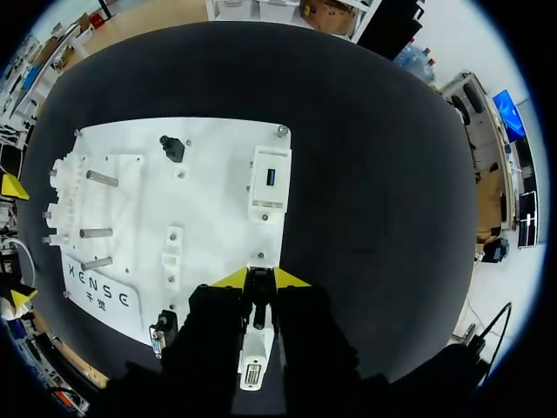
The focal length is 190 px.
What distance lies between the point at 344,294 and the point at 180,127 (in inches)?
9.04

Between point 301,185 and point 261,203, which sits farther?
point 301,185

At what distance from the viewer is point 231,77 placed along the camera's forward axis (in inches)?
6.58

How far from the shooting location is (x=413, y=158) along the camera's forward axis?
176mm

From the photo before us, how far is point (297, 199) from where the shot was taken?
6.35 inches

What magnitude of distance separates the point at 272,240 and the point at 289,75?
0.180 metres

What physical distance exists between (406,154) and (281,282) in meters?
0.213

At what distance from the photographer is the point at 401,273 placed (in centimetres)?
16.2

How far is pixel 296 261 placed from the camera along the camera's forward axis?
0.513ft

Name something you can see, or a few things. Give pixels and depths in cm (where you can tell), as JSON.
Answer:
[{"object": "blue-faced block", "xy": [269, 178], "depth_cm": 13.3}, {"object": "Ethernet cable", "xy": [256, 305]}]

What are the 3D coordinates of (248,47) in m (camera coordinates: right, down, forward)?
(-0.026, -0.204, 0.174)

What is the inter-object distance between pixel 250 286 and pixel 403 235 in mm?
181

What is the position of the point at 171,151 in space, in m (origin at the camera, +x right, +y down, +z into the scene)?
(-0.071, -0.039, 0.117)

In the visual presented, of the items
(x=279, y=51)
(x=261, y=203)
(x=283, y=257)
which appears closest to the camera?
(x=261, y=203)

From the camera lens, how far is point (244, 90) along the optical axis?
0.546ft

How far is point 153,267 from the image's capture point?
139 millimetres

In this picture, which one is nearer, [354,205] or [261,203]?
[261,203]

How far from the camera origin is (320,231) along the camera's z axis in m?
0.161
